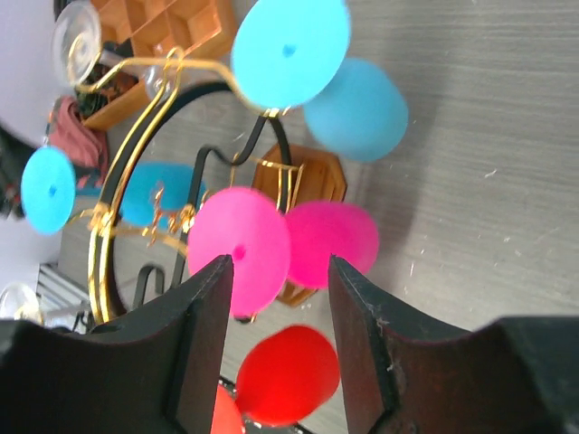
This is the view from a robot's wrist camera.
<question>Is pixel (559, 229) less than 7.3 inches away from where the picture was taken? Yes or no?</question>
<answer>No</answer>
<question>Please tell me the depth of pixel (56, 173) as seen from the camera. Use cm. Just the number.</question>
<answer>30.1</answer>
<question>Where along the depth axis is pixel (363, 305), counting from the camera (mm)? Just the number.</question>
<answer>91</answer>
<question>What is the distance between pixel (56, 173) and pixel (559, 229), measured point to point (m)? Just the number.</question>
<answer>0.476</answer>
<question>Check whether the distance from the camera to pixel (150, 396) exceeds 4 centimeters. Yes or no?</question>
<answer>Yes</answer>
